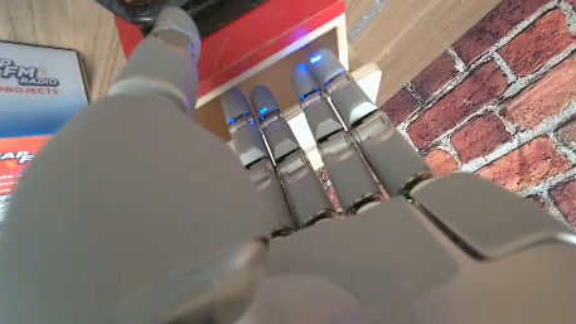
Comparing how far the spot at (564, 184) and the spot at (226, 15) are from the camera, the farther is the spot at (564, 184).
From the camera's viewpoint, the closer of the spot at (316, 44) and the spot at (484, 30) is the spot at (316, 44).
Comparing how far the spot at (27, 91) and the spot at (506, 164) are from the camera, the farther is the spot at (506, 164).
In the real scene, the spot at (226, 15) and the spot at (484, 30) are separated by 0.482m, point to point.
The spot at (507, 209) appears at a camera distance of 0.061m.
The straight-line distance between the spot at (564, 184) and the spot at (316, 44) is 0.466m.
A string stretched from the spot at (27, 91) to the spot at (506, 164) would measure 0.576m.
